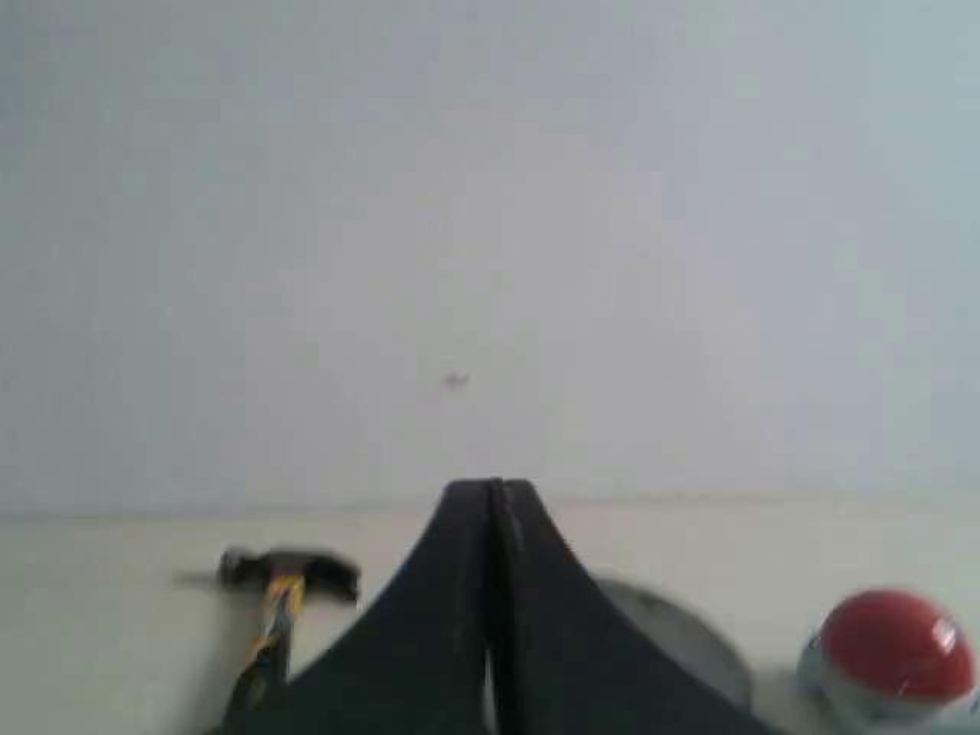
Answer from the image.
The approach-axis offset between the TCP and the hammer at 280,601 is 12.3 inches.
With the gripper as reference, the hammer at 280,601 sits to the left.
